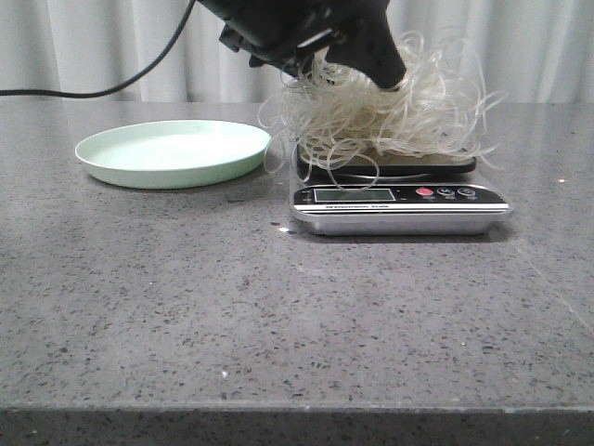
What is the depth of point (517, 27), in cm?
78.7
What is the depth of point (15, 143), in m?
0.801
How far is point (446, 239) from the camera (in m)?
0.300
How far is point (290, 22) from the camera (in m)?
0.292
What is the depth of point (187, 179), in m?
0.375
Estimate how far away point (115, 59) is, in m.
0.794
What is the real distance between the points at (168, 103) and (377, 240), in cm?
58.0
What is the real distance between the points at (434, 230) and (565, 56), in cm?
61.7
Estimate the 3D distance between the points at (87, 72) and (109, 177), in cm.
47.1
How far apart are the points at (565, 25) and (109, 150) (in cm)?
69.7
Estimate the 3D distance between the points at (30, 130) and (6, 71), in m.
0.101
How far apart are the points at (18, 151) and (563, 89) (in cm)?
94.0
